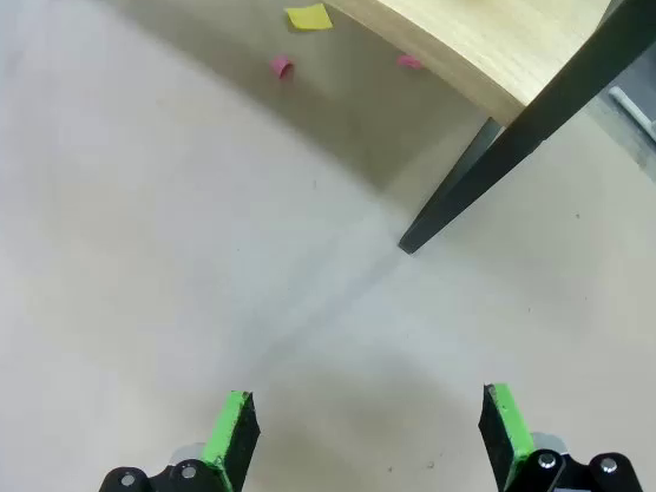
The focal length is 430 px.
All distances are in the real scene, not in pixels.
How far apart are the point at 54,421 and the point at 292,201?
0.219 m

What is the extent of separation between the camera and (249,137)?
0.276 meters

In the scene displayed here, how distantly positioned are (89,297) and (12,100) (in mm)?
190

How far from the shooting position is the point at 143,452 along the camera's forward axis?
22.7 cm

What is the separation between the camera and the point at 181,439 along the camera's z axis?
0.759 ft

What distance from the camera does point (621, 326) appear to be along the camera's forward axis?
0.269 meters

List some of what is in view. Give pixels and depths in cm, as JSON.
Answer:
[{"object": "yellow scrap", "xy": [308, 17], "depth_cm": 30.0}]

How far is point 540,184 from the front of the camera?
0.287m

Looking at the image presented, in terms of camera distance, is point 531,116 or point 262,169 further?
point 262,169

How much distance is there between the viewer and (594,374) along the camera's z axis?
260mm

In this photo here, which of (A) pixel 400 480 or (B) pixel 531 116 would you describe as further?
(A) pixel 400 480

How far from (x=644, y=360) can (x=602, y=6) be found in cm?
27.4

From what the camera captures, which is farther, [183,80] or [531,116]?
[183,80]

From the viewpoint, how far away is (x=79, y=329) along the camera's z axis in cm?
24.0

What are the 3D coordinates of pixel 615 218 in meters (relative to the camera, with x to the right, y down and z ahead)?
(0.231, -0.025, 0.288)

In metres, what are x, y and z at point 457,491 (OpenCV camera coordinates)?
(0.084, 0.159, 0.236)

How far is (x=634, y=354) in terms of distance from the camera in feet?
0.871

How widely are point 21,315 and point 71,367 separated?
0.179ft
